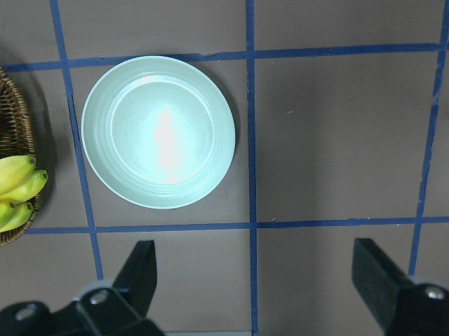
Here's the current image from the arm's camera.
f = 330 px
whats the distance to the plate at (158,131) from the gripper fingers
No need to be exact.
I'd put it at 0.31 meters.
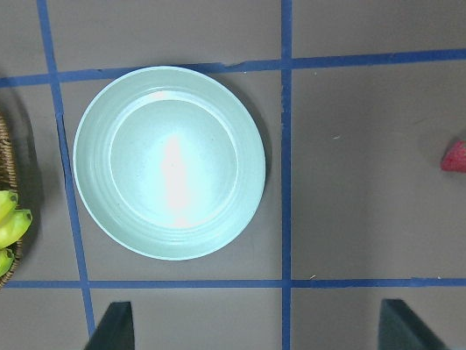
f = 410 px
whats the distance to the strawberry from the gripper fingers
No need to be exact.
I'd put it at 0.33 meters.
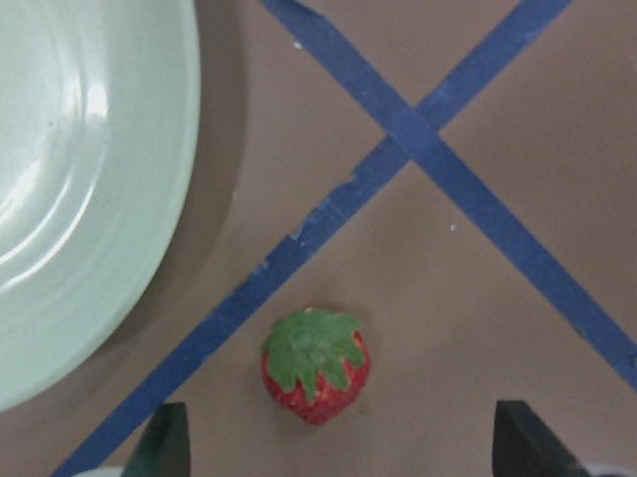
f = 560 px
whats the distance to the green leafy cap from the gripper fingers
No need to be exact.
I'd put it at 0.03 meters.
